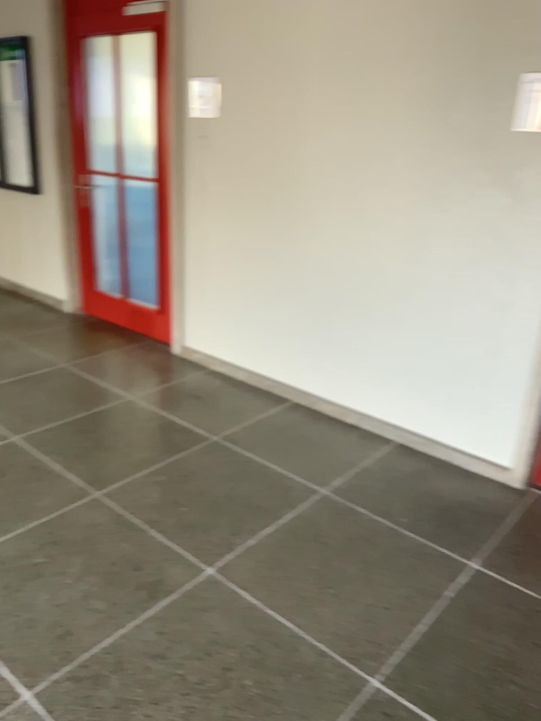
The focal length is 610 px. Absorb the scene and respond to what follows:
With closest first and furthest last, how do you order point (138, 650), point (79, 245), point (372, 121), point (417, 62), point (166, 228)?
1. point (138, 650)
2. point (417, 62)
3. point (372, 121)
4. point (166, 228)
5. point (79, 245)

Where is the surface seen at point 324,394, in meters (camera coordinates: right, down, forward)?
(0.29, 0.20, 3.39)

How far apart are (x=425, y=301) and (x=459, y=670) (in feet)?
5.29

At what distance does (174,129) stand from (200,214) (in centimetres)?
51

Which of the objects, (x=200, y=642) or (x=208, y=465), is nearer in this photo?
(x=200, y=642)

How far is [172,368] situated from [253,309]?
67 centimetres

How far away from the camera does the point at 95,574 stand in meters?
2.08

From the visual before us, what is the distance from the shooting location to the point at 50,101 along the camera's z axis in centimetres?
448

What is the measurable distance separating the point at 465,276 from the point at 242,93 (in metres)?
1.58

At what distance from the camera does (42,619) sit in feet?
6.17

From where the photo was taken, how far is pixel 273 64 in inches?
122

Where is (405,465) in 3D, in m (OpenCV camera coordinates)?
(0.64, 0.50, 2.88)

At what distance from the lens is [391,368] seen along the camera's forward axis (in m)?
3.07

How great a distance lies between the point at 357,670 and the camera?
1760 millimetres

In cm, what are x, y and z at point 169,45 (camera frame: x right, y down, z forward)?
(-59, -180, 348)

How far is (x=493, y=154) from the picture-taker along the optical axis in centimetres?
249

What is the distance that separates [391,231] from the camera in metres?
2.88

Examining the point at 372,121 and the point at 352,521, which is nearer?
the point at 352,521

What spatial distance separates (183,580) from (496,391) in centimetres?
158

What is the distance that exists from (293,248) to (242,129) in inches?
28.1

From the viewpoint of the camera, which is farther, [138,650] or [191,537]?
[191,537]

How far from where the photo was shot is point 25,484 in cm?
255

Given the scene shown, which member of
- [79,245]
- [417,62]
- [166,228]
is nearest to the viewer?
[417,62]
